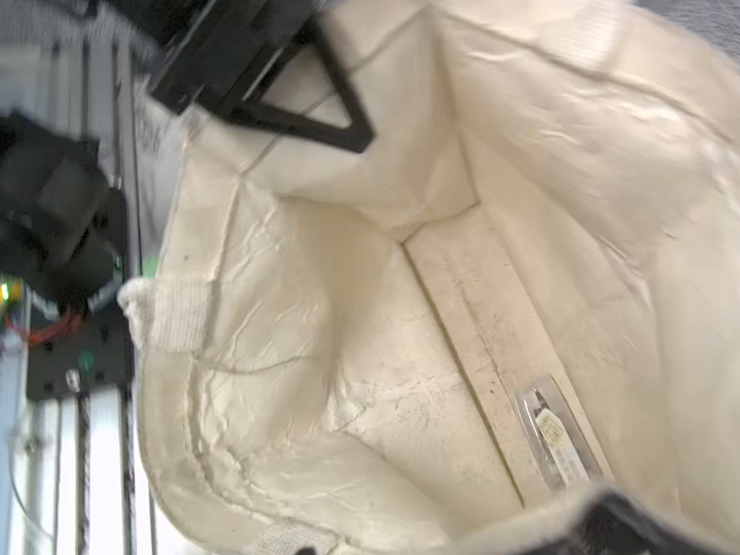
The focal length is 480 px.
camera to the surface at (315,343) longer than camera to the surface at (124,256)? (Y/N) N.
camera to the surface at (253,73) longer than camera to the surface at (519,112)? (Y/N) N.
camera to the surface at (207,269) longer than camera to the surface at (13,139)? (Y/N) N.
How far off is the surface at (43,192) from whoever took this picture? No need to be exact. I'd estimate 14in.
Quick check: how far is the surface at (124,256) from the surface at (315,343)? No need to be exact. Close to 9in.
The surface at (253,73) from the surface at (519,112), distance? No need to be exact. It comes to 6in.
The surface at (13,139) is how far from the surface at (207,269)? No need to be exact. roughly 7in
